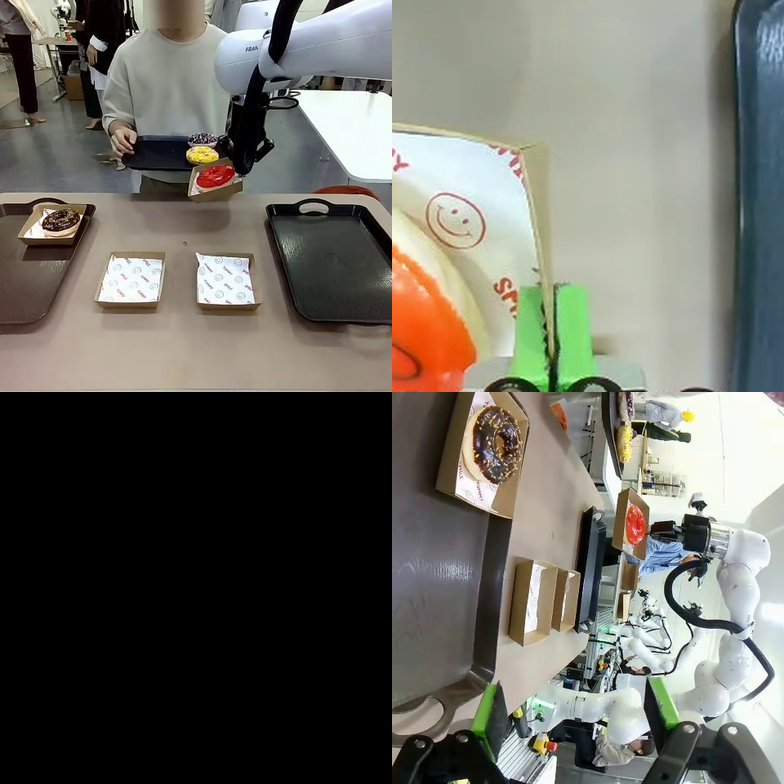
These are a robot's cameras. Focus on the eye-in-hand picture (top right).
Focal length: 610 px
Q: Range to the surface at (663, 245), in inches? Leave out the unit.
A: 12.7
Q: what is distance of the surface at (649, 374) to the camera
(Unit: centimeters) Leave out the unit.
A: 36.3
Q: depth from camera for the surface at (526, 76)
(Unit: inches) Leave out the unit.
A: 11.4
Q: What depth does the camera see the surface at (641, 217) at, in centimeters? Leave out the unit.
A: 31.7
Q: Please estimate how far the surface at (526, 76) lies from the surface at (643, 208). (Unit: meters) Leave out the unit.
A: 0.090
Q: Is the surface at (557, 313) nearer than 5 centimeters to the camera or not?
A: Nope.
